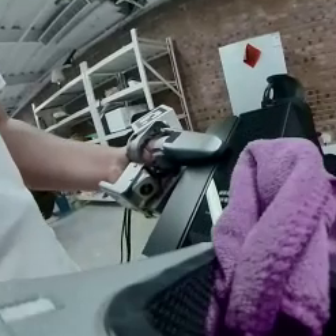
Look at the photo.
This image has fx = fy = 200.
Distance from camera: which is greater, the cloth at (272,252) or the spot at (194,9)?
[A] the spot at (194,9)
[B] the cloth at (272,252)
[A] the spot at (194,9)
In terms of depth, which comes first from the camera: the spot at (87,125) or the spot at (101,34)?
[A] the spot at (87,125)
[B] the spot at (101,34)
[B] the spot at (101,34)
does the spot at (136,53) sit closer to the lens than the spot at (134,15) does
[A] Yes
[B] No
[A] Yes
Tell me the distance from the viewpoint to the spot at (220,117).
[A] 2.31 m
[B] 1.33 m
[A] 2.31 m
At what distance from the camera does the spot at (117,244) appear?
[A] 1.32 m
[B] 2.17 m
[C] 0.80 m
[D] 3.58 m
[B] 2.17 m
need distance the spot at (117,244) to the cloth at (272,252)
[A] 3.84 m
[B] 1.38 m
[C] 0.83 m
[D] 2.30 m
[D] 2.30 m
